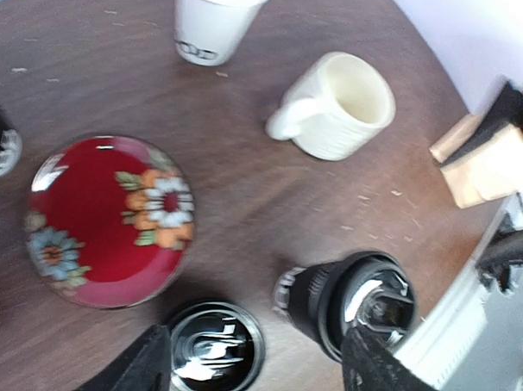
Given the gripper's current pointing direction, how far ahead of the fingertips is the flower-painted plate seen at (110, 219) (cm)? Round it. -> about 15cm
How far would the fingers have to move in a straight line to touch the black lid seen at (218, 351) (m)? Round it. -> about 0.15m
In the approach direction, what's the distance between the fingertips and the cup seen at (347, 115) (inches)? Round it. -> about 8in
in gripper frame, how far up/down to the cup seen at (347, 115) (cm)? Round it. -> up by 5cm
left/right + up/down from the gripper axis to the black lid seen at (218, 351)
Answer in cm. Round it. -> left by 3cm / down by 13cm
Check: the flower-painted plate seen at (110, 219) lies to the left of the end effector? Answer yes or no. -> yes
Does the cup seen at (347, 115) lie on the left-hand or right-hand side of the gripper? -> right
